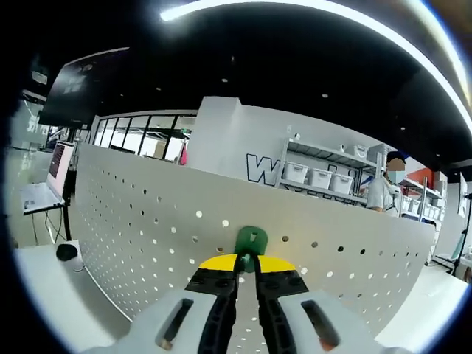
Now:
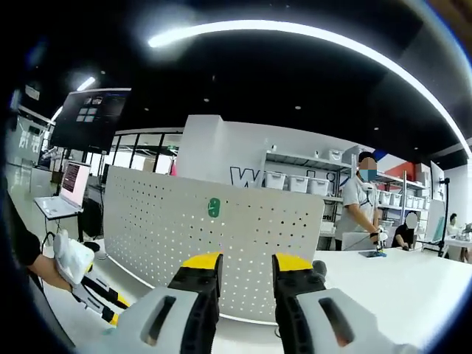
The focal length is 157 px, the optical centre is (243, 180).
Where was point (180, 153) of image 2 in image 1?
[192, 137]
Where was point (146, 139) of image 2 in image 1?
[158, 121]
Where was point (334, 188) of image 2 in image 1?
[355, 186]
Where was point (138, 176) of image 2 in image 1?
[102, 160]
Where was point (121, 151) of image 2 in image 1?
[132, 133]
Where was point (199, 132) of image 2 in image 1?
[214, 115]
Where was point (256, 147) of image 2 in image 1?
[277, 134]
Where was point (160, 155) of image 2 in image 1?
[171, 139]
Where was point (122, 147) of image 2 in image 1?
[133, 129]
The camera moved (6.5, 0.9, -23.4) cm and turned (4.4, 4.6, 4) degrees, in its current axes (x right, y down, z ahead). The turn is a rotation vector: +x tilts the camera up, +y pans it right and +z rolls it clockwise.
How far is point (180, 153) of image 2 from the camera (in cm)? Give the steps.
Match in image 1: (192, 137)
Lens distortion: small
With the camera's turn undone = (192, 137) rotated by (-4.4, -4.6, -4) degrees = (176, 153)
Parallax in x = 176 − 180 = -4 px, too small to triangulate
Depth ≈ 287.8 cm
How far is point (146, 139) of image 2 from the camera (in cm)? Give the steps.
Match in image 1: (158, 121)
Lens distortion: too large to triangulate
Depth ≈ 393.8 cm
